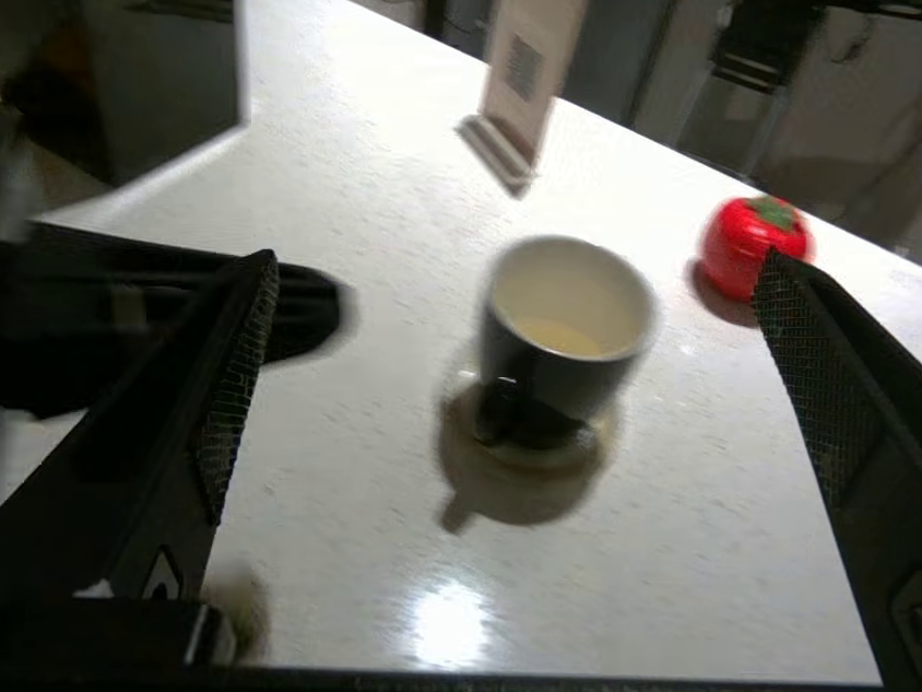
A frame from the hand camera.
<question>If you pan a magnifier upward starting at the photo's bottom edge, which of the cup or the QR sign does it pass over first?</question>
<answer>the cup</answer>
<question>Reading the image line by line, starting at the top like a page of text, which of the cup or the QR sign comes earlier?</question>
<answer>the QR sign</answer>
<question>Would `dist(the QR sign) < dist(the cup)` evaluate to true, with dist measured from the camera?</question>
<answer>no</answer>
<question>Does the cup fail to be farther from the lens than the QR sign?</question>
<answer>yes</answer>
